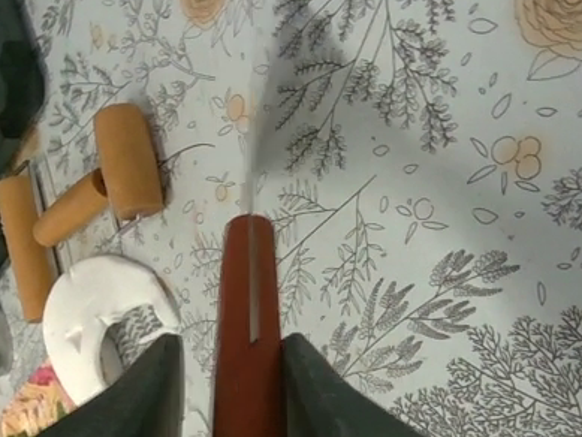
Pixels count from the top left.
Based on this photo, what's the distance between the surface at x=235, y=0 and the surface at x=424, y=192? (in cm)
Roughly 13.6 cm
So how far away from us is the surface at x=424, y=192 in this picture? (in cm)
Roughly 24.4 cm
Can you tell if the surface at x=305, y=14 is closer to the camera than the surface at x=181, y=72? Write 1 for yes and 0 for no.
1
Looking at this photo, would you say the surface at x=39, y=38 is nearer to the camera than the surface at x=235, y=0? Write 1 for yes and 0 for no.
0
